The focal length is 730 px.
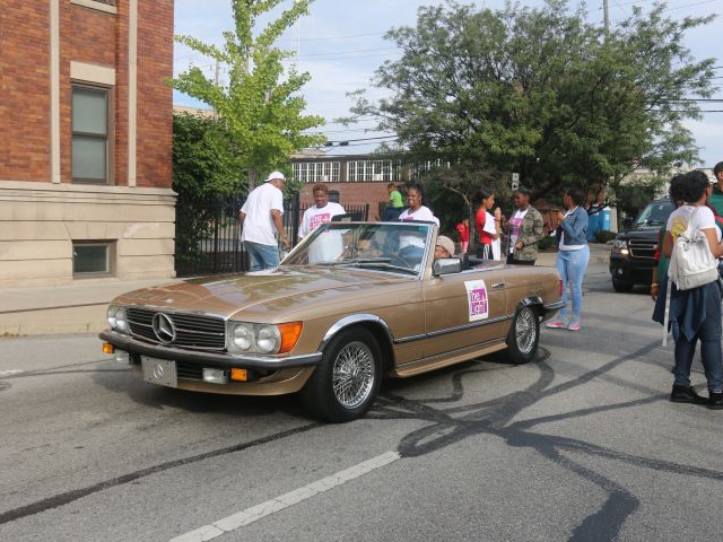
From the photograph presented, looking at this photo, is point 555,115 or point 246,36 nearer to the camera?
point 246,36

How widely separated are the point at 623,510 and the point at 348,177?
5923 cm

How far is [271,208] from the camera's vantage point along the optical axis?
9924 mm

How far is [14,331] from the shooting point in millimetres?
9116

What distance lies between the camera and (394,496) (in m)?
3.78

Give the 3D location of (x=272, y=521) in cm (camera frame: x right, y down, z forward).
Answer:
(-42, 119, 346)

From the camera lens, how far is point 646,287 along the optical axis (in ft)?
48.4

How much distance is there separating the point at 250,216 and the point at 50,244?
5.09 metres

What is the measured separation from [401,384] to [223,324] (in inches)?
83.9

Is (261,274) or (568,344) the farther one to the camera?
(568,344)

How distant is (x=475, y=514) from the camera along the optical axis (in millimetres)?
3583

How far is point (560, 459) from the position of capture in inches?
174

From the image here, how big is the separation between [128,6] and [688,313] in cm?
1226

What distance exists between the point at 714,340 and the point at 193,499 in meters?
4.07

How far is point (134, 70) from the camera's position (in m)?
14.2

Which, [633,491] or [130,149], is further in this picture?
[130,149]

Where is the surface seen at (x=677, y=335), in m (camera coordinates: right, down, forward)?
(2.55, 0.53, 5.86)

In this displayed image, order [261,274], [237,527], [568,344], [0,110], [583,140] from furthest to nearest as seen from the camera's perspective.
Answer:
1. [583,140]
2. [0,110]
3. [568,344]
4. [261,274]
5. [237,527]

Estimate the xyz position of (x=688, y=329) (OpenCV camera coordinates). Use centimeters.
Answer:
(253, 45, 561)

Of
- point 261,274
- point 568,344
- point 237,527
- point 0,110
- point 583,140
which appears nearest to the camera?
point 237,527

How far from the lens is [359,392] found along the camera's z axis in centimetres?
514

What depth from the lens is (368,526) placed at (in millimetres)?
3424

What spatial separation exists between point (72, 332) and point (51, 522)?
20.6ft
